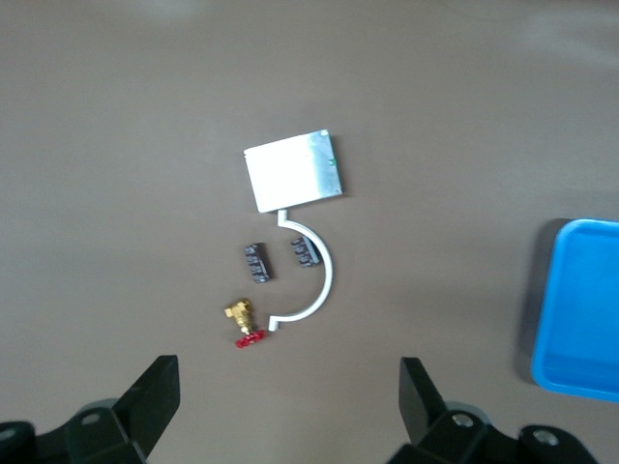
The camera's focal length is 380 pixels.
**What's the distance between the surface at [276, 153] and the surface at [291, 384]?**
38.6cm.

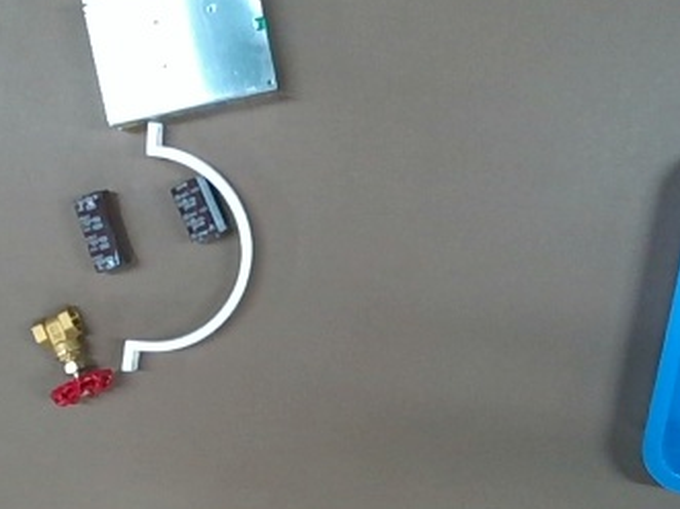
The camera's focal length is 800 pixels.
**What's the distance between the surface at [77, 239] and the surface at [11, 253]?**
5.7cm.

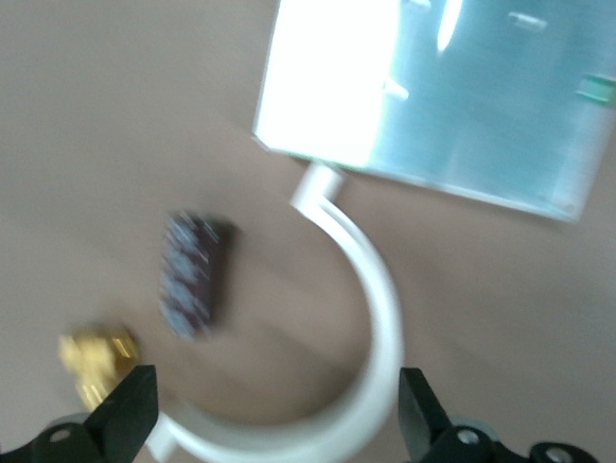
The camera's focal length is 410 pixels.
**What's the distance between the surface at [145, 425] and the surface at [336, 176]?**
13.4cm.

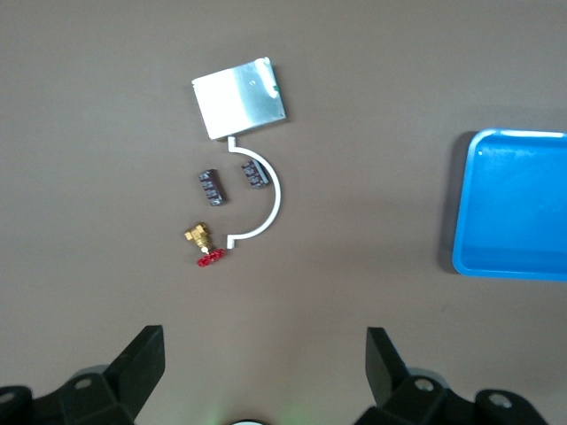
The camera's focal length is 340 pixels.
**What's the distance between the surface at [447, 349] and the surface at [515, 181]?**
35.0cm.

